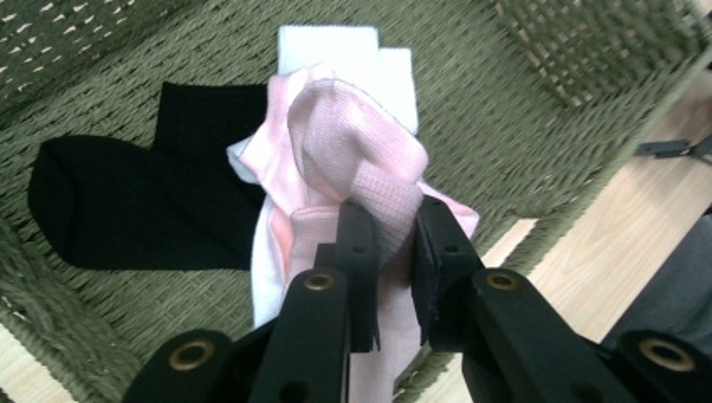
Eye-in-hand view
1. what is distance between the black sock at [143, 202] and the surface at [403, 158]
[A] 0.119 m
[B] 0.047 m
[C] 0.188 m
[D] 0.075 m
C
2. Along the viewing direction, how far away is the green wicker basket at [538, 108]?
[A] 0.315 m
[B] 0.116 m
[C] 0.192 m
A
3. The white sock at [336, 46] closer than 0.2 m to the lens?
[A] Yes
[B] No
B
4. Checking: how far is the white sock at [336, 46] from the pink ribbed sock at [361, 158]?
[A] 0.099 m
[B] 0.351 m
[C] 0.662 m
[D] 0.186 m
D
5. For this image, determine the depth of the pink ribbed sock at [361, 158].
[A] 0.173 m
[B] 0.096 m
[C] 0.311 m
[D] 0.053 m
B
